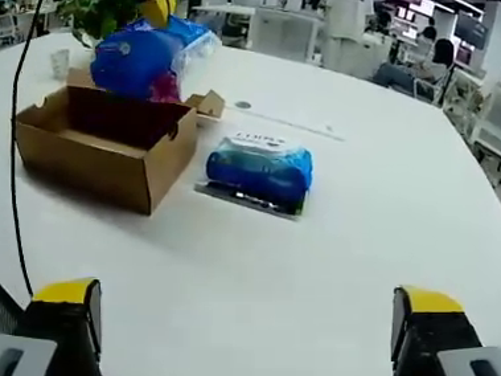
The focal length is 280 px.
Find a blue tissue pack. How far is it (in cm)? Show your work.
Pixel: (269, 168)
Edge pixels: (215, 149), (310, 183)
Size in the image = √((310 - 215)² + (183 - 149)²) = 101 px
True size ≈ 13.8 cm
Distance = focal length × true size / size in the image = 280 × 13.8 / 101 = 38.3 cm
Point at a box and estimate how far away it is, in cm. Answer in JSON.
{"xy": [131, 162], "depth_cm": 30.6}
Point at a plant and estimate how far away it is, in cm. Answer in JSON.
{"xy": [98, 12], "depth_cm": 61.5}
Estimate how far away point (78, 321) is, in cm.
6.7
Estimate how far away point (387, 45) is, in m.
2.842
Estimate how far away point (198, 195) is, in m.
0.391
